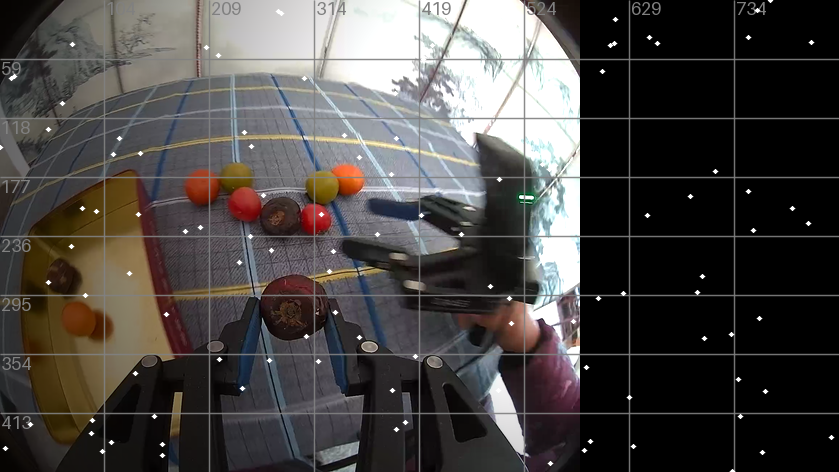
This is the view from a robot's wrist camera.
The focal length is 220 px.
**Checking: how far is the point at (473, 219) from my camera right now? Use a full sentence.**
The range from the camera to the point at (473, 219) is 155 mm.

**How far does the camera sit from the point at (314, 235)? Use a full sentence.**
The estimated depth of the point at (314, 235) from the camera is 216 mm.

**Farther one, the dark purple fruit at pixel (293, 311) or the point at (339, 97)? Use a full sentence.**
Between the point at (339, 97) and the dark purple fruit at pixel (293, 311), the one that lies farther from the camera is the point at (339, 97).

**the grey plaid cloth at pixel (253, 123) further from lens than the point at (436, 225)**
Yes.

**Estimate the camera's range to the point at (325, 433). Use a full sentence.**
The distance between the camera and the point at (325, 433) comes out to 133 mm.

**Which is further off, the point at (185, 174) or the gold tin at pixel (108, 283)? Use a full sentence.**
Seen from the camera, of the point at (185, 174) and the gold tin at pixel (108, 283) the further one is the point at (185, 174).

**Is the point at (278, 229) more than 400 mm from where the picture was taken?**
No.

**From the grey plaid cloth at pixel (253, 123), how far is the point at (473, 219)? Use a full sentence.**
The real-world distance between the grey plaid cloth at pixel (253, 123) and the point at (473, 219) is approximately 331 mm.

